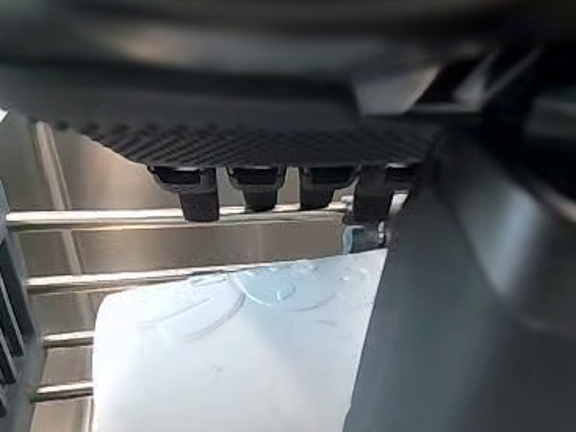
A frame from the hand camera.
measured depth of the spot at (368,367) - 7 cm.
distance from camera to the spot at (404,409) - 6 cm.
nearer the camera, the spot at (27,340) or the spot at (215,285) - The spot at (215,285).
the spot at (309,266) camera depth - 13 cm.
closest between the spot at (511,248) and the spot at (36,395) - The spot at (511,248).
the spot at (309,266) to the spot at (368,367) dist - 6 cm.
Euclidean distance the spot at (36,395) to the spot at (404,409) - 13 cm.
